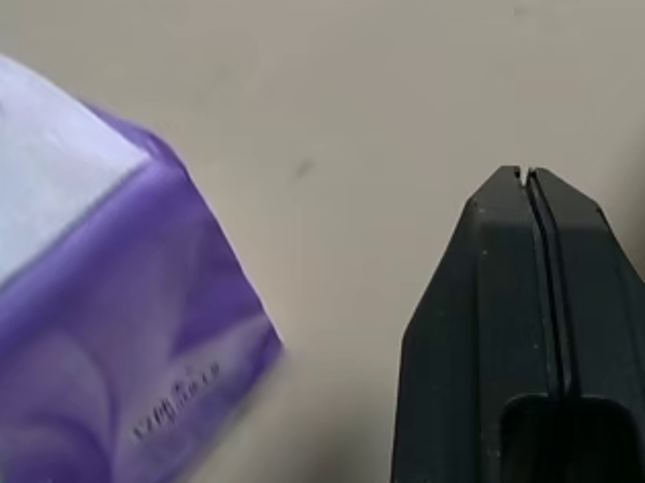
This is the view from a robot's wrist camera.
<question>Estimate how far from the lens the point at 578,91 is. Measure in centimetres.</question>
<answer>About 20.0 cm.</answer>
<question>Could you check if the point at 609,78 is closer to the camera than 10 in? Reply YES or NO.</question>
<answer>YES</answer>
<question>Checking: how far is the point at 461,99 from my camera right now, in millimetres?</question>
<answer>207 mm.</answer>
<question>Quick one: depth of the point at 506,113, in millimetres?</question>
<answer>Somewhere near 200 mm.</answer>
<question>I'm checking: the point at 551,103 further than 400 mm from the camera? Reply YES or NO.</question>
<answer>NO</answer>
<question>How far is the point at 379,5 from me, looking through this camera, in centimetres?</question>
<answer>23.9 cm, roughly.</answer>
